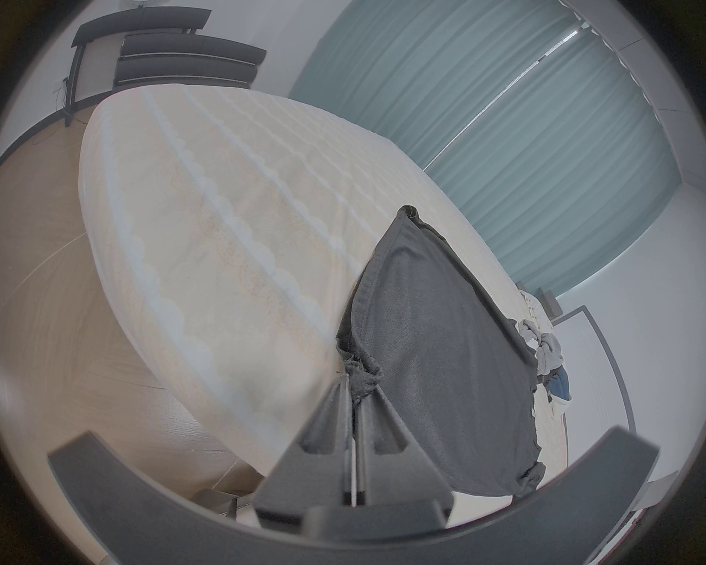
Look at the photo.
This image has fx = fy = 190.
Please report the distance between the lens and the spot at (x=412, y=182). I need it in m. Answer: Roughly 0.612 m from the viewpoint.
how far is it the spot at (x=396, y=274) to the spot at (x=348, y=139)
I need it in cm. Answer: It's about 47.9 cm.
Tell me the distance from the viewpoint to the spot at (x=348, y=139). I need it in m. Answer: About 0.474 m.
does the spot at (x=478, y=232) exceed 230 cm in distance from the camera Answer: no
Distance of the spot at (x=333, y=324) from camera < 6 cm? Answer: no
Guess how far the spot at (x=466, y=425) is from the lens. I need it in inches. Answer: About 6.1 in.
